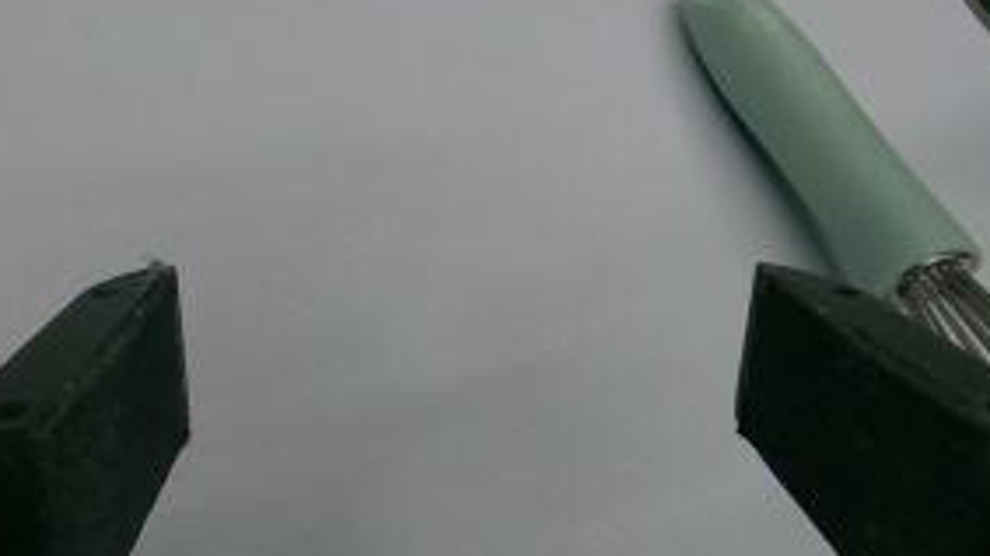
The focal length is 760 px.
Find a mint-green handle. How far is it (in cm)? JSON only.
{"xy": [886, 225], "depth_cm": 16.4}
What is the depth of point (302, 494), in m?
0.142
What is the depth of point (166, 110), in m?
0.195
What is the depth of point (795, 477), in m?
0.087
